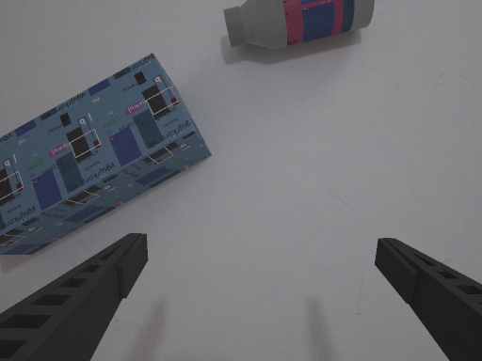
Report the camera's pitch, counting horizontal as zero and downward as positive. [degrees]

74

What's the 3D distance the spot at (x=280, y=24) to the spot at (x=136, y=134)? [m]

0.138

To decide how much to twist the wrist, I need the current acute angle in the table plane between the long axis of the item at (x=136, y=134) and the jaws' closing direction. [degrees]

29

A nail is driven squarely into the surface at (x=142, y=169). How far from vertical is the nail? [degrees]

90

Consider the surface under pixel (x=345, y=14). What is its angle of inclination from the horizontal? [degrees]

65

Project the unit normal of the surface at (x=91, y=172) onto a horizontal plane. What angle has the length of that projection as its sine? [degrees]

0

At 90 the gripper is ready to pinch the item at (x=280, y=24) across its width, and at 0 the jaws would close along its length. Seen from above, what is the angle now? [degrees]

11

